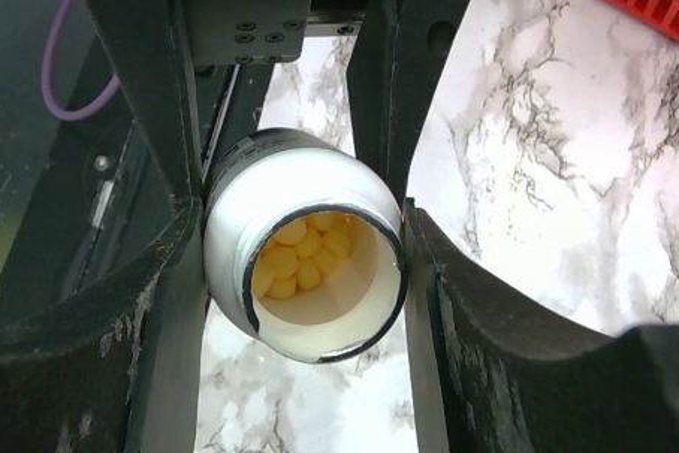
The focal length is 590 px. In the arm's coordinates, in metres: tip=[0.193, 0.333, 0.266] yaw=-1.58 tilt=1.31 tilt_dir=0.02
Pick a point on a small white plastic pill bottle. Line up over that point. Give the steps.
Small white plastic pill bottle: pixel (281, 177)
Spot straight below the gripper: (310, 224)
Offset right in the picture ~ -0.004 m
Offset up in the picture ~ 0.005 m
Picture right, in the arm's axes = (cos(yaw), sin(yaw)) = (cos(-1.58), sin(-1.58)) = (-0.009, -1.000)
Picture up, in the arm's axes = (-sin(yaw), cos(yaw)) = (1.000, -0.009)
Move = offset right * picture right + offset up * picture up = -0.004 * (-0.009, -1.000) + 0.005 * (1.000, -0.009) = (0.005, 0.004) m
Target = tip + move = (0.193, 0.333) + (0.005, 0.004) = (0.198, 0.337) m
Distance to move = sqrt(0.005**2 + 0.004**2) = 0.006 m
Lined up already (within 0.02 m)? 0.006 < 0.02, so yes
